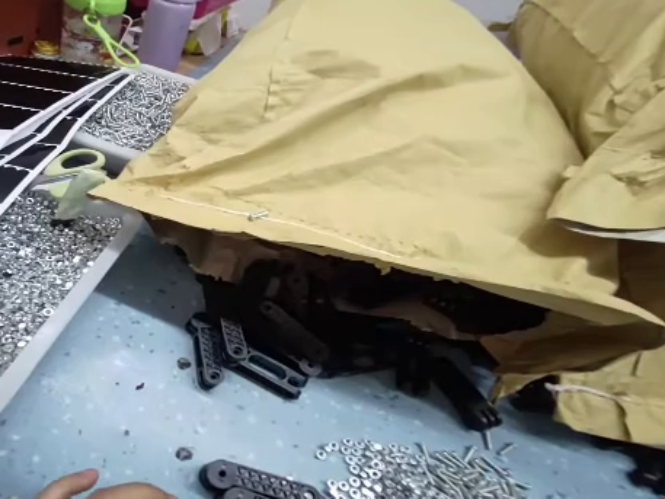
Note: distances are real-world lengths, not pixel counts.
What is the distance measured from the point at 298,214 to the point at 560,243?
19.5cm

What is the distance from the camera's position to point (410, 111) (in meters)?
0.42

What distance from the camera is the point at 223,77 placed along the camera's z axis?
16.02 inches

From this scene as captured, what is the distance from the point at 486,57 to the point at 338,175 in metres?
0.23

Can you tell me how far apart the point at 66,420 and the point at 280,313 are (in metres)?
0.19

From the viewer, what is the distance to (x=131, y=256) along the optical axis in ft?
1.32

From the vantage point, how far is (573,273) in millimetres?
382

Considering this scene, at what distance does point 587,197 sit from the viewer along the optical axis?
15.24 inches

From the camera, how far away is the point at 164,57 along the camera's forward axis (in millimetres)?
651

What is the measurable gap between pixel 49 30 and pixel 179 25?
0.627ft

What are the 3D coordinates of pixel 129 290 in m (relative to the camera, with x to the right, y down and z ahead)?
(-0.177, 0.050, 0.373)

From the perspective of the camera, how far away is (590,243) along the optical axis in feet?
1.41

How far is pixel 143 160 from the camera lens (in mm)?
375

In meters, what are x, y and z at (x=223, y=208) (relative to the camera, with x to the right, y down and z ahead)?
(-0.082, -0.041, 0.332)

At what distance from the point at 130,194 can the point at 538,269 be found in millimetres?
291

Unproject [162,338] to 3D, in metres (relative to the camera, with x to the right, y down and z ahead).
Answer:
(-0.137, 0.096, 0.354)

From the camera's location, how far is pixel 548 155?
1.437ft
